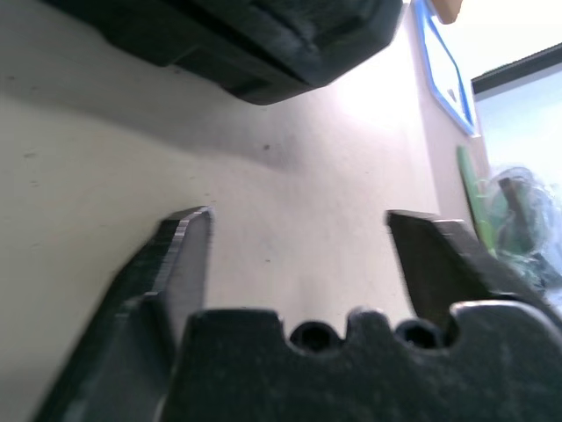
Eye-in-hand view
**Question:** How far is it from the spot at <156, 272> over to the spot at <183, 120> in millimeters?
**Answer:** 62

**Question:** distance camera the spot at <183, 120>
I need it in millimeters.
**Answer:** 112

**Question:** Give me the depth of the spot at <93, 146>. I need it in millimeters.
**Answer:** 89

